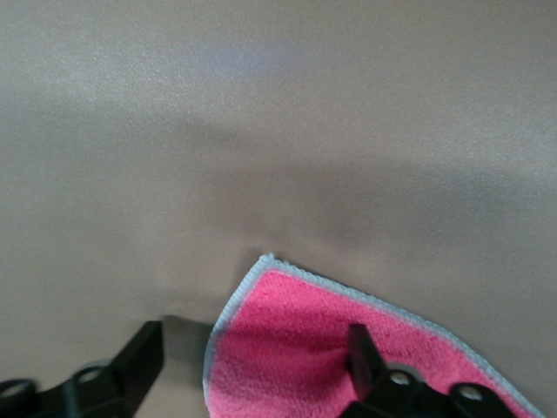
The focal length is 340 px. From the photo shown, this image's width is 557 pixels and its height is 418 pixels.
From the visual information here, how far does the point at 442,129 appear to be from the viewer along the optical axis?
132mm

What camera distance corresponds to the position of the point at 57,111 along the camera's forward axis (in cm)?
13.4

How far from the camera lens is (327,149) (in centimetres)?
13.5

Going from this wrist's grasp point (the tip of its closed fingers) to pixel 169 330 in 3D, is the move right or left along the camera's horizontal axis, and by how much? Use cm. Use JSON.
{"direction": "left", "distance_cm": 3.9}

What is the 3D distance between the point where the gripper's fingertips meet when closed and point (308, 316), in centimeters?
3.1

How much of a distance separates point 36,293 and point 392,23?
187mm

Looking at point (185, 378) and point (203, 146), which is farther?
point (185, 378)

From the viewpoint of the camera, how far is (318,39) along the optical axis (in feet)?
0.42

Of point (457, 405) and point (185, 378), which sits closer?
point (457, 405)

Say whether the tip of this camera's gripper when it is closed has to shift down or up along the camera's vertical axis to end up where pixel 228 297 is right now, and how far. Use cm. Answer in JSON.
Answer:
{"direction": "up", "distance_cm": 2.2}

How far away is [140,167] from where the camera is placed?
138 millimetres

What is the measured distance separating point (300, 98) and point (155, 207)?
2.92 inches

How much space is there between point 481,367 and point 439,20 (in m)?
0.15

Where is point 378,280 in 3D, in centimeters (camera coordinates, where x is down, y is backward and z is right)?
(3.0, -14.4, 4.2)

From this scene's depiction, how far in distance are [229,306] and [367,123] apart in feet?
0.32

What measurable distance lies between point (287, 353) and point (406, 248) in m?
0.07

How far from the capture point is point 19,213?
14.3cm

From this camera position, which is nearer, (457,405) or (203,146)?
(457,405)

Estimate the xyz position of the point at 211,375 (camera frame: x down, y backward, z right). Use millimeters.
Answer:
(73, -149, -31)

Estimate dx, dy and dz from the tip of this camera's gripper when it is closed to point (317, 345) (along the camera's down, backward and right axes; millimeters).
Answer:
(0, 16, 27)

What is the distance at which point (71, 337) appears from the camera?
0.15 meters

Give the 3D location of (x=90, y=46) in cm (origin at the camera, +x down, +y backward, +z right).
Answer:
(-6.3, -12.9, -7.4)

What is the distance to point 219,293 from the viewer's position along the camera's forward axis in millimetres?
147

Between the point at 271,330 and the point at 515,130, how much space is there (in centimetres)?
12.9

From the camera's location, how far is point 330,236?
0.14 metres

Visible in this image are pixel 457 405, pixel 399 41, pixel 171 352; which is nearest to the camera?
pixel 457 405

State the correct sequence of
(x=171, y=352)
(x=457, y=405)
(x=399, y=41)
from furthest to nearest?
(x=171, y=352), (x=399, y=41), (x=457, y=405)
